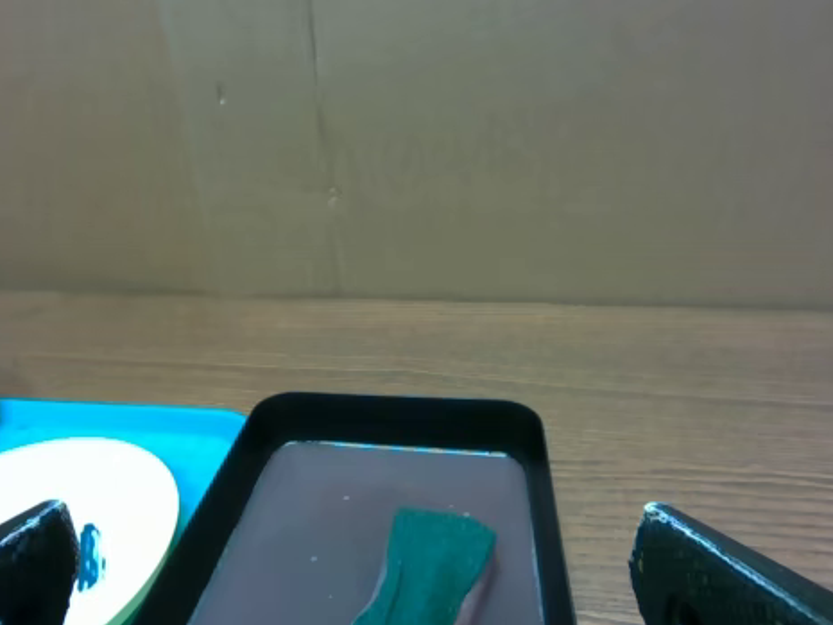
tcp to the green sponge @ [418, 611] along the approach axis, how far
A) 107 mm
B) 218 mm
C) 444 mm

A

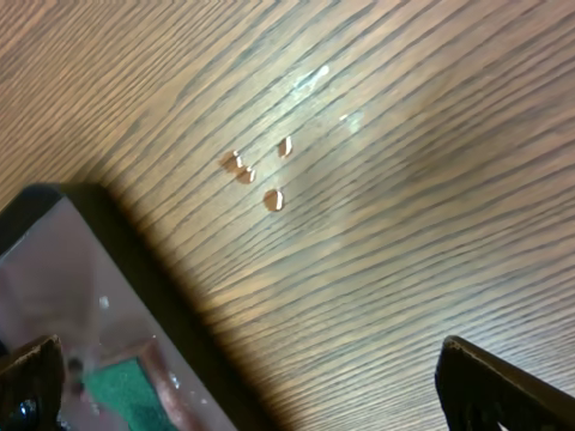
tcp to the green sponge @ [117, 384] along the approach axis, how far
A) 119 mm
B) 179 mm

A

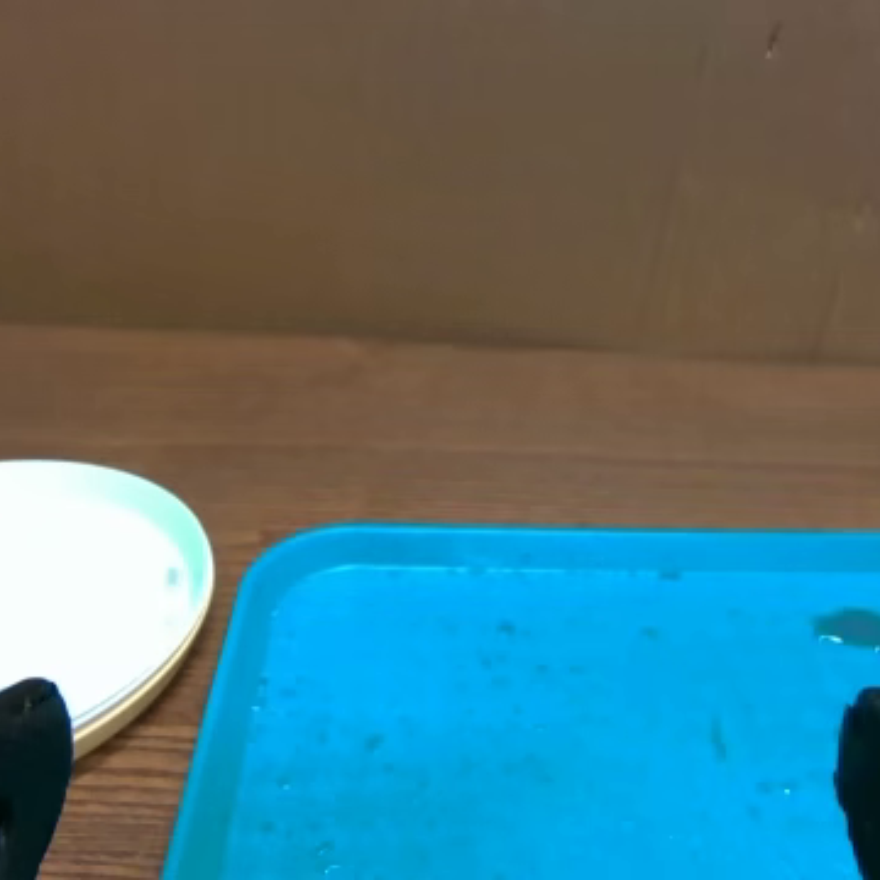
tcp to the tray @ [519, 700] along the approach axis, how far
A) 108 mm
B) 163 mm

B

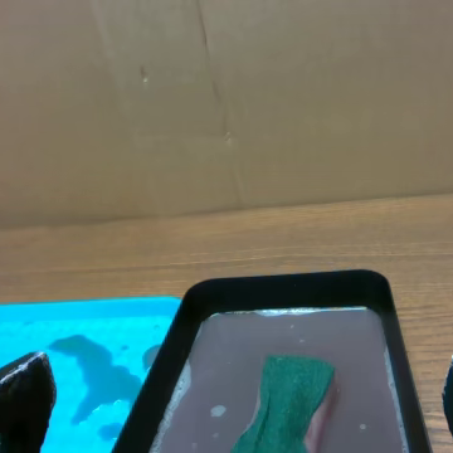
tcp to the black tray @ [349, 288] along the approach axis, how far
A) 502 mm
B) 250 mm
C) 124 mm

B

